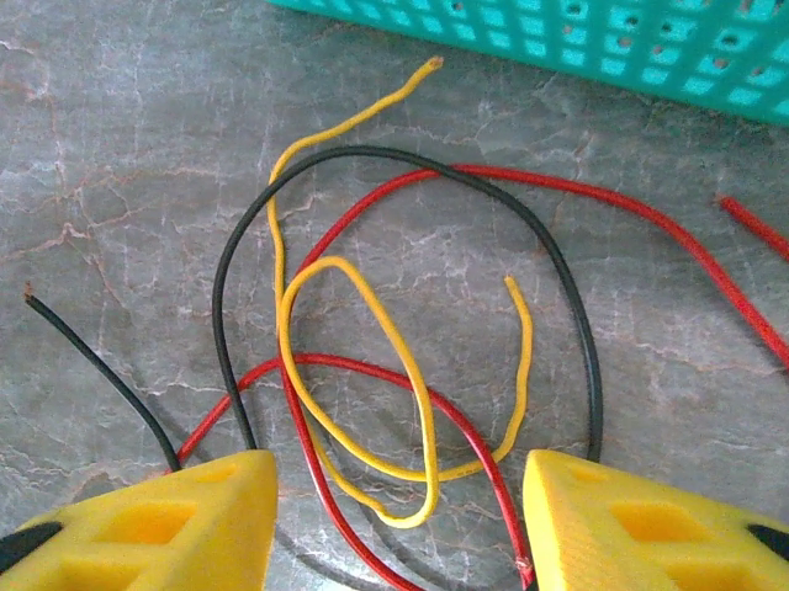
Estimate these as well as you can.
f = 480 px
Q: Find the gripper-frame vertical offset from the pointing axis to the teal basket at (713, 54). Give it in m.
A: 0.07 meters up
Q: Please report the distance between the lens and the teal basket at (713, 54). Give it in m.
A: 0.10 meters
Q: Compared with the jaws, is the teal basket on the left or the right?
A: Right
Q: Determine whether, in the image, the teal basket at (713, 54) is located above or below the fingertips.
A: Above
